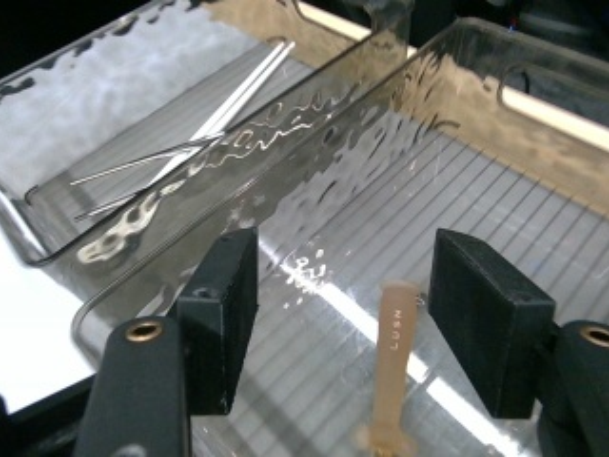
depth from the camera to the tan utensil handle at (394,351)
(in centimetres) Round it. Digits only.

21

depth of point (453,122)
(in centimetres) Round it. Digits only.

28

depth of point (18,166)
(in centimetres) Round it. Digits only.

29

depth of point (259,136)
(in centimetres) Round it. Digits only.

22

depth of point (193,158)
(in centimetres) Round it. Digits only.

20

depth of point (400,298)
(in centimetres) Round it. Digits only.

21

